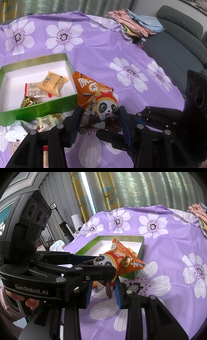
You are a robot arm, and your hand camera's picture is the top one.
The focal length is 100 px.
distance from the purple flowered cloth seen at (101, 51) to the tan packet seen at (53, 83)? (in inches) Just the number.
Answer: 14.5
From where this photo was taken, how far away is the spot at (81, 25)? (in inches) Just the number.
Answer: 20.1
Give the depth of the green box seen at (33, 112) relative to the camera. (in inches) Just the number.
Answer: 6.7
